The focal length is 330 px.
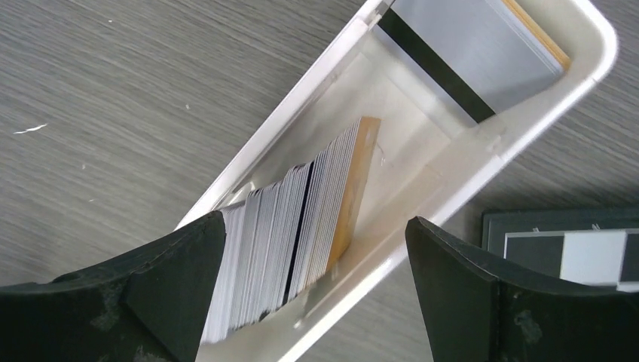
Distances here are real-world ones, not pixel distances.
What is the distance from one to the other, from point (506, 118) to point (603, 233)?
10.6 centimetres

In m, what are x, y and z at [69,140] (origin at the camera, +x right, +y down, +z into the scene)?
(-0.174, -0.029, 0.223)

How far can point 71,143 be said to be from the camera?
0.732 feet

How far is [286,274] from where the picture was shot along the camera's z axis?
6.91 inches

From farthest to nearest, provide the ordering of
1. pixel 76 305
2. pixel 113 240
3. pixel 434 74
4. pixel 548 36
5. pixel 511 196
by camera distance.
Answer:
pixel 113 240, pixel 511 196, pixel 434 74, pixel 548 36, pixel 76 305

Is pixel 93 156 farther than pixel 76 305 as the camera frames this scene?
Yes

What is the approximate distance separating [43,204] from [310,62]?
0.218 metres

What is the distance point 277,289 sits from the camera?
0.580 ft

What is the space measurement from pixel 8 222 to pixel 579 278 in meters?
0.400

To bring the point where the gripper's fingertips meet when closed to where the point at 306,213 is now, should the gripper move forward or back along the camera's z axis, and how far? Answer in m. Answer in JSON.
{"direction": "forward", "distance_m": 0.020}

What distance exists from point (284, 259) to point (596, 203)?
21.1 cm

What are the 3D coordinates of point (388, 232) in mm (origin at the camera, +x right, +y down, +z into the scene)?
(39, 30, 192)

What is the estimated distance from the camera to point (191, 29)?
203 mm

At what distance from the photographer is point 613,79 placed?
0.199 meters

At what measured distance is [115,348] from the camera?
0.070 metres

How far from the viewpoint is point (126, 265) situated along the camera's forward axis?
0.083 meters

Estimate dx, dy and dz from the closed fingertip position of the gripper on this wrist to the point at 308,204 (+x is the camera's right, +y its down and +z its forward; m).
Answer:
(-0.004, -0.005, 0.019)

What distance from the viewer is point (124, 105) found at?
0.707ft

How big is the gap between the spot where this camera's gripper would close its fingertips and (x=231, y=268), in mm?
55

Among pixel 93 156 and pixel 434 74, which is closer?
pixel 434 74

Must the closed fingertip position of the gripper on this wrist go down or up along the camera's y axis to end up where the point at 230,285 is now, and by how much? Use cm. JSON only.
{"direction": "down", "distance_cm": 3.7}

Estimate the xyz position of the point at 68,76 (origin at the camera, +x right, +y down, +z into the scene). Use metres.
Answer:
(-0.167, -0.070, 0.213)

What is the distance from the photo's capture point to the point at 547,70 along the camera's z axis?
149mm

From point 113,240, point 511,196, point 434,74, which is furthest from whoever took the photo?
point 113,240

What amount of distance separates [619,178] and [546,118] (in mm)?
124

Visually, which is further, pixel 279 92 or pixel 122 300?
pixel 279 92

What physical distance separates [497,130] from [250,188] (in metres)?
0.153
